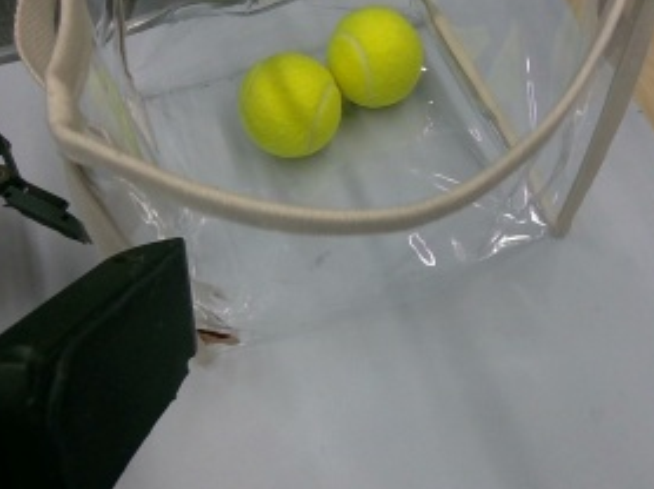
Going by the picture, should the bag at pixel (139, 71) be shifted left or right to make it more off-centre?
left

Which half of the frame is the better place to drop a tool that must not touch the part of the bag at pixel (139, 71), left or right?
right

